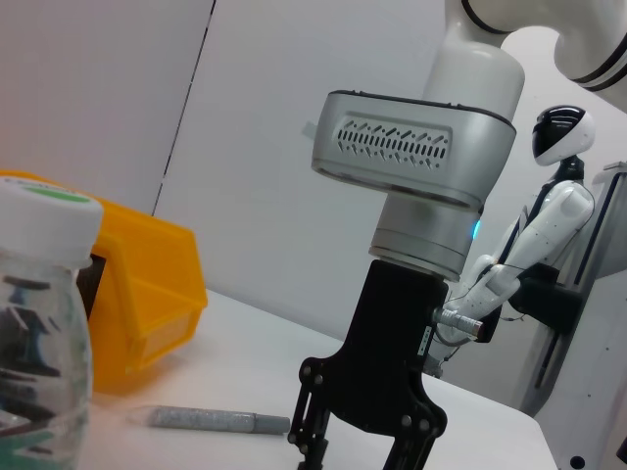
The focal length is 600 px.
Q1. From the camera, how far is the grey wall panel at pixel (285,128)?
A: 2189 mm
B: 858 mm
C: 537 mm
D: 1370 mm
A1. B

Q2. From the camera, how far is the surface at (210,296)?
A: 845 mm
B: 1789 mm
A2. A

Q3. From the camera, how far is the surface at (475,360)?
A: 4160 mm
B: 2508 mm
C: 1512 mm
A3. B

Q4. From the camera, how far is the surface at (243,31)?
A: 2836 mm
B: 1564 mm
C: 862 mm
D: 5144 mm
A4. C

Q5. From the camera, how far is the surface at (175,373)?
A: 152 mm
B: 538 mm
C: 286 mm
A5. B

